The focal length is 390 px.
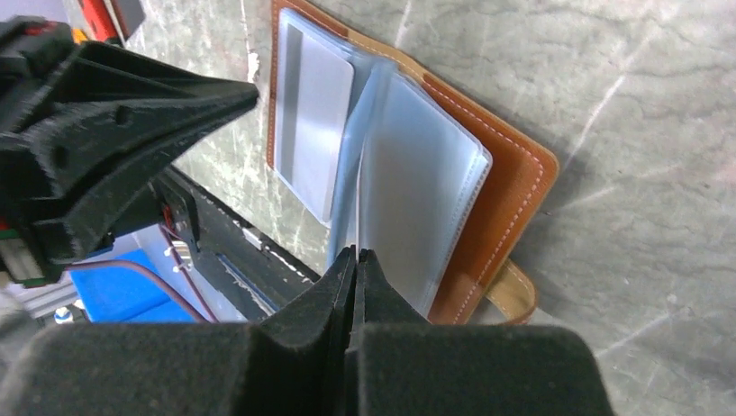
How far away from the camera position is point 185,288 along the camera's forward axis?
0.56 metres

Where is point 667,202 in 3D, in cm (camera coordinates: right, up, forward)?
(8.0, 0.2, 10.2)

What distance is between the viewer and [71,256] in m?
0.14

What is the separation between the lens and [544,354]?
0.03 meters

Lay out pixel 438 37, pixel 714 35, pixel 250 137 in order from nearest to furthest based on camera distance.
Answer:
pixel 714 35 → pixel 438 37 → pixel 250 137

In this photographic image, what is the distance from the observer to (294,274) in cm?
28.7

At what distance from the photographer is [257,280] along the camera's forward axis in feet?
1.15

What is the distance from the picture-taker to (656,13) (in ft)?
0.30

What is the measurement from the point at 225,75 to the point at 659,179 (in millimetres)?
251

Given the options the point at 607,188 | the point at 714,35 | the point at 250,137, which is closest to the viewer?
the point at 714,35

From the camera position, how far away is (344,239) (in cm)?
19.0

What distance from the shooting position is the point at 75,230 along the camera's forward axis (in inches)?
5.38

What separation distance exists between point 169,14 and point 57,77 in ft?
0.58

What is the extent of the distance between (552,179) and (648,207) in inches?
1.02

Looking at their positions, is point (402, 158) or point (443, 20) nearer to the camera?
point (443, 20)

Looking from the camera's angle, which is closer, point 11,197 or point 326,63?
point 11,197

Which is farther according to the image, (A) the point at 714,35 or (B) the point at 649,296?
(B) the point at 649,296

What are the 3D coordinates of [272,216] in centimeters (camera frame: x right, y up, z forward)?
(-6.9, -0.6, 28.5)

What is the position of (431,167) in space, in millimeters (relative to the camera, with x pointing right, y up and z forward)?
(24, 15, 149)

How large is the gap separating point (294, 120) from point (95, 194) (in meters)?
0.10

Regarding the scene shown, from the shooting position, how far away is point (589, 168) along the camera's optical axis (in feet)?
0.38

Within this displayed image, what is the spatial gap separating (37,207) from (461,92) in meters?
0.15

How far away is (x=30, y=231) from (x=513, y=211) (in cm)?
16.1
